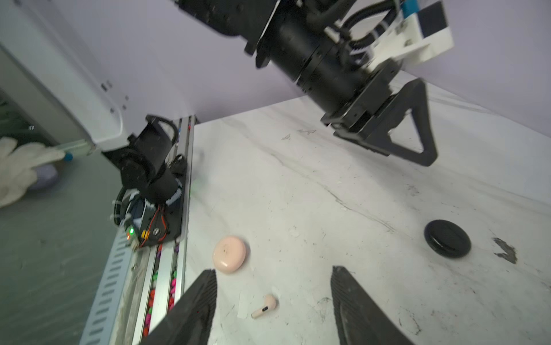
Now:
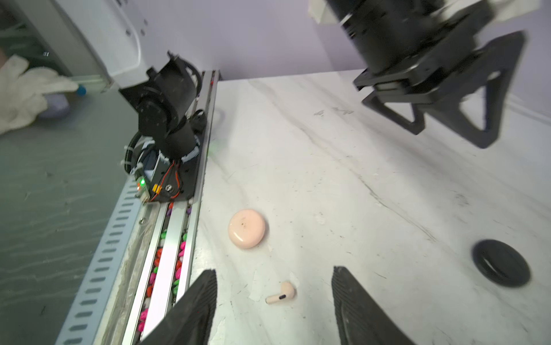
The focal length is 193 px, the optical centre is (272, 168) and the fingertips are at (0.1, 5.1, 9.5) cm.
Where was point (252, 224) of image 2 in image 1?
[233, 249]
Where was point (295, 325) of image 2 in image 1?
[280, 332]
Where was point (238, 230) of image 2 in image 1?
[221, 257]
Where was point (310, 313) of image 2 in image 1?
[292, 319]
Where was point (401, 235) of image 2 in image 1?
[365, 231]
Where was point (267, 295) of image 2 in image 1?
[253, 311]
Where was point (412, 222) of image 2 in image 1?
[373, 218]
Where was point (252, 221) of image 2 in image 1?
[233, 246]
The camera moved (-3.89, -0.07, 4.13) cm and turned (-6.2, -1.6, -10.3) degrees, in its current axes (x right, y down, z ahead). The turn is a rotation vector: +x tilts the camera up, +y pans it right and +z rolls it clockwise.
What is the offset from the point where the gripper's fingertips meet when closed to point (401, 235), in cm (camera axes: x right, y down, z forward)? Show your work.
Match in image 1: (365, 231)
Lens distortion: small
With the camera's turn undone = (365, 231) rotated by (6.2, 1.6, 10.3) degrees = (358, 225)
Parallax in x = 358 - 401 = -43 px
Pixels from centre = 358 - 272 = 86 px
Depth = (focal length × move right - pixels from centre × move ahead) / parallax = (193 × (-3.89) - 86 × 4.13) / (-43) = (-750.77 - 355.18) / (-43) = -1105.95 / (-43) = 25.7 cm
Right of the camera ≈ 17.2 cm
Down from the camera ≈ 8.3 cm
From the fingertips = (right, down, depth) - fingertips = (17.2, 8.3, 25.7) - (0.1, 5.1, 9.5) = (17.1, 3.2, 16.2) cm
If I closed now, would that point be between the fingertips? no
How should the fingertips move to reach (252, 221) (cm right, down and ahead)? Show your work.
Match in image 1: (233, 246)
Lens distortion: small
With the camera's turn undone = (233, 246) rotated by (6.2, 1.6, 10.3) degrees = (229, 215)
Parallax in x = 229 - 252 = -23 px
Pixels from centre = 229 - 272 = -43 px
Depth = (focal length × move right - pixels from centre × move ahead) / parallax = (193 × (-3.89) - (-43) × 4.13) / (-23) = (-750.77 - (-177.59)) / (-23) = -573.18 / (-23) = 24.9 cm
Right of the camera ≈ -2.5 cm
Down from the camera ≈ 6.4 cm
From the fingertips = (right, down, depth) - fingertips = (-2.5, 6.4, 24.9) - (0.1, 5.1, 9.5) = (-2.6, 1.3, 15.4) cm
If I closed now, would that point be between the fingertips? no
